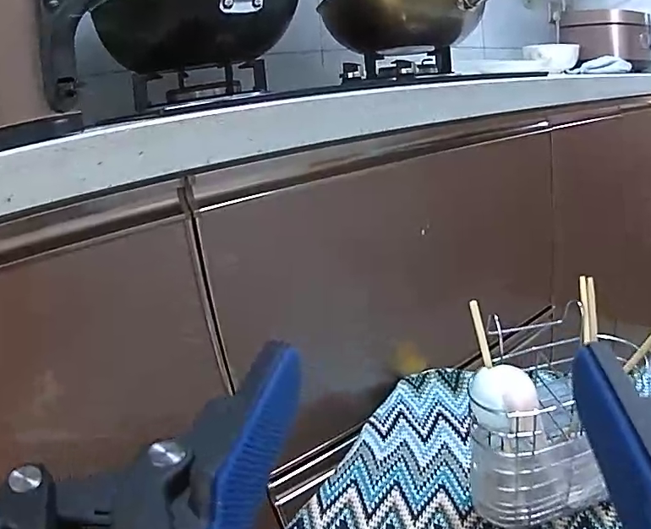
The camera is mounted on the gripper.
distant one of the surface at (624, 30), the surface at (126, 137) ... the surface at (624, 30)
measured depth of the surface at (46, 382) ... 0.39 metres
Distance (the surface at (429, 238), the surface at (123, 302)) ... 0.36 metres
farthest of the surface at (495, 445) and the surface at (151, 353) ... the surface at (151, 353)
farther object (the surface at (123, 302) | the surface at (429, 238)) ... the surface at (429, 238)
